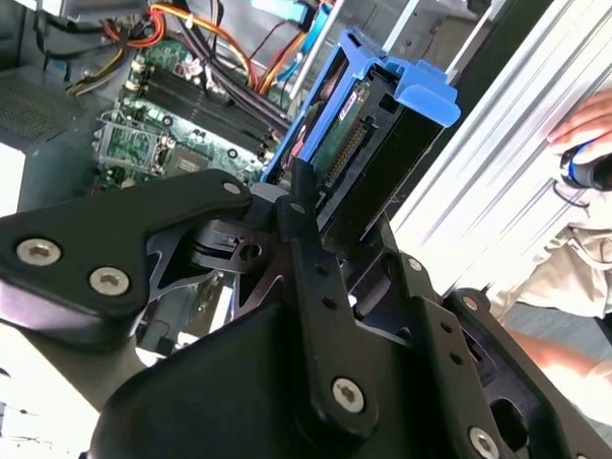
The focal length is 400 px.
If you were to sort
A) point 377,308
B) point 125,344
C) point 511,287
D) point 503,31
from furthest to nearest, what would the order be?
point 511,287, point 503,31, point 377,308, point 125,344

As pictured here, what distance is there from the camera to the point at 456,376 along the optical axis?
0.079 metres

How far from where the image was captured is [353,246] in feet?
0.451

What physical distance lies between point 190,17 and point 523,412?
30.8 cm

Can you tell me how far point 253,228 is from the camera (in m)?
0.108

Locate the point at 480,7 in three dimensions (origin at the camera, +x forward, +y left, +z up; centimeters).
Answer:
(22.8, -10.0, 12.7)

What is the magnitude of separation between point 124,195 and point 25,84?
37.4 cm

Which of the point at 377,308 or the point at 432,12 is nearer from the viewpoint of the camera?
the point at 377,308

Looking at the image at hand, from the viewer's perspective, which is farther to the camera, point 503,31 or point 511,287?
point 511,287

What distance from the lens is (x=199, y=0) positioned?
368 mm

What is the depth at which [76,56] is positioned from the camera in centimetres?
38.6

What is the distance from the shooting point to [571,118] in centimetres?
41.1

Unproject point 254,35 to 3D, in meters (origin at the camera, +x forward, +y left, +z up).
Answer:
(0.388, 0.050, 0.189)

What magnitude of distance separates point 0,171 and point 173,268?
0.281 m

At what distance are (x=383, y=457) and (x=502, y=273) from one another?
0.524 m

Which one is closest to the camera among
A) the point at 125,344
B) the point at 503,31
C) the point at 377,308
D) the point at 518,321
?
the point at 125,344

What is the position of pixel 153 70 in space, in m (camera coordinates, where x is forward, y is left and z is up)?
(0.386, 0.148, 0.155)

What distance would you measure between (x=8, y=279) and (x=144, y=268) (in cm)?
2.1

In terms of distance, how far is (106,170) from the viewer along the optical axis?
0.446 metres

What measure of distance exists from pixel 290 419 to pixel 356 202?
3.13 inches

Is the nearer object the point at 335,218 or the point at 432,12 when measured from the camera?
the point at 335,218

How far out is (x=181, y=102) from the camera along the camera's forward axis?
40.2 cm

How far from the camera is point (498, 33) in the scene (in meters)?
0.228
